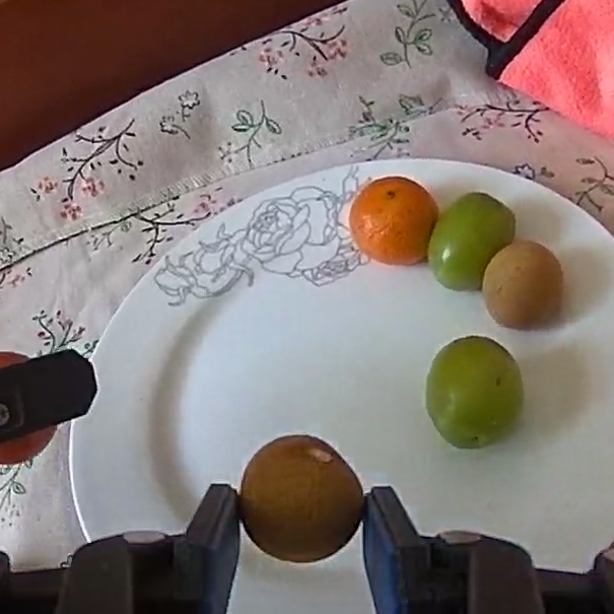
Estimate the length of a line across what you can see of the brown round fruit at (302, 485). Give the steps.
Actual span ~ 2.5 cm
Edge pixels: (302, 434), (302, 563)
Apparent span = 563 - 434 = 129 px
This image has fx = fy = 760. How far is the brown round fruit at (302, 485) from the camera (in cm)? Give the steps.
Distance from the camera = focal length * actual span / apparent span = 760 * 2.5 / 129 = 14.7 cm
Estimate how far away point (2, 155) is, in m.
0.383
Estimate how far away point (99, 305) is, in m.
0.329
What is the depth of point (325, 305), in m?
0.284
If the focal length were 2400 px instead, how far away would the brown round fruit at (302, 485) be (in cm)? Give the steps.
Distance from the camera = focal length * actual span / apparent span = 2400 * 2.5 / 129 = 46.5 cm
